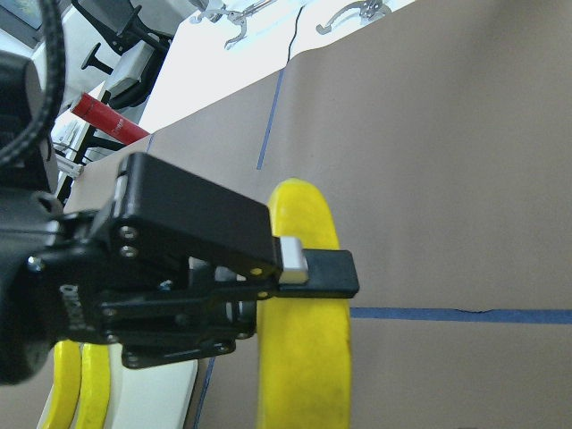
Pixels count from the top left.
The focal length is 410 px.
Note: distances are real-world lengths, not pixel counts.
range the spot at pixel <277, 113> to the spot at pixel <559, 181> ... 16 inches.
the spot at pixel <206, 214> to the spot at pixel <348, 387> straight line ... 4 inches.
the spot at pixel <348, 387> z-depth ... 7 inches.
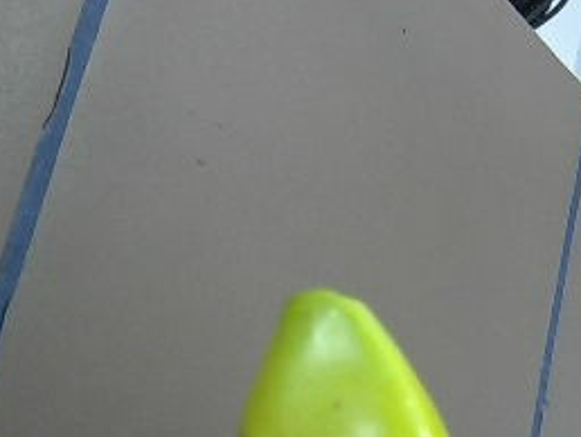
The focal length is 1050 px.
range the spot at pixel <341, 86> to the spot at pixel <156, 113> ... 5 inches.
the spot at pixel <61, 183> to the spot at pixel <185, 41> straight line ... 4 inches.
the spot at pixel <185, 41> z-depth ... 18 inches.
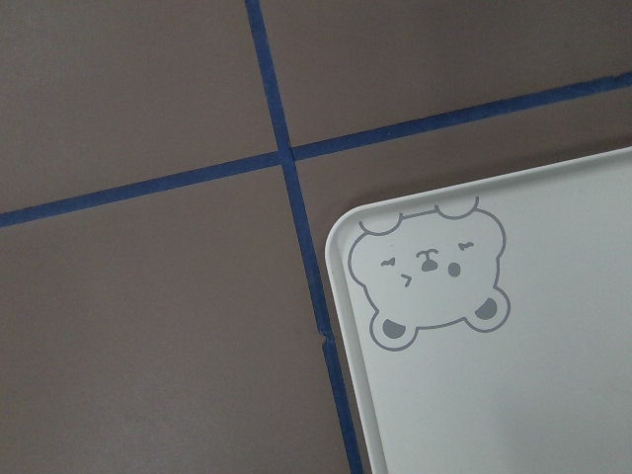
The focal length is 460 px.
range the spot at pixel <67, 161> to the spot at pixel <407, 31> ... 10 inches.
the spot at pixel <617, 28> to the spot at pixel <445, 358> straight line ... 10 inches.
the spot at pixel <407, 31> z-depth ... 12 inches.
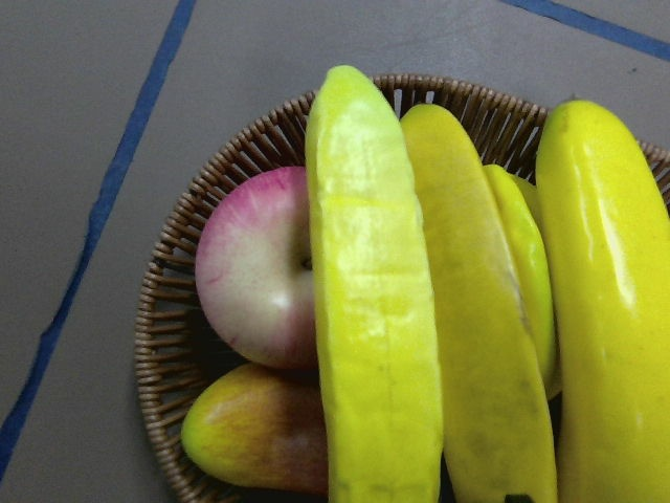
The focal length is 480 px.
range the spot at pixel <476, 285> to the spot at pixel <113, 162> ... 8 inches.
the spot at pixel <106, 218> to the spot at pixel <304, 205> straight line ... 5 inches.
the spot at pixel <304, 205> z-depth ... 7 inches.
